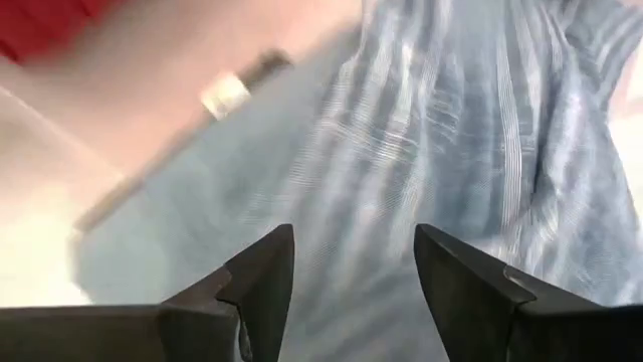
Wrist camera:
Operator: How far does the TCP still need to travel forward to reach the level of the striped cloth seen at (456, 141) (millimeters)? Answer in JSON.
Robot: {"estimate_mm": 202}
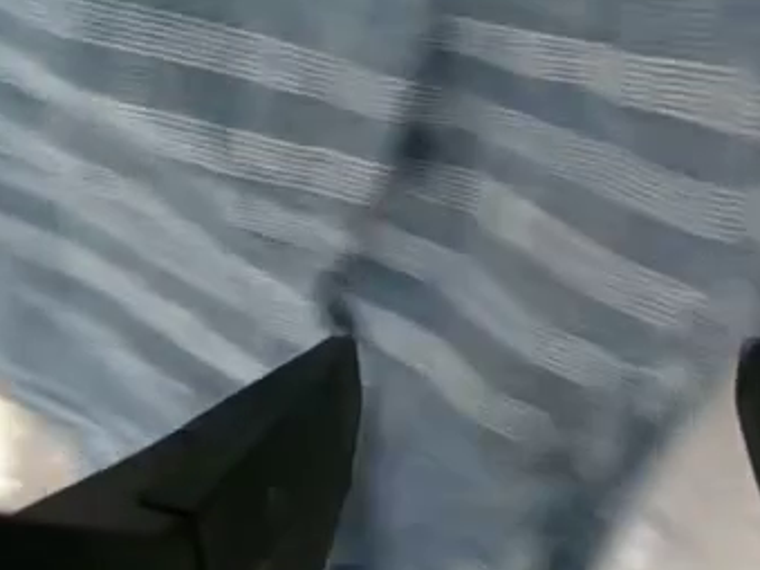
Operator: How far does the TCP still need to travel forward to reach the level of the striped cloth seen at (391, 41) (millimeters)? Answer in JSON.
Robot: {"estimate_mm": 47}
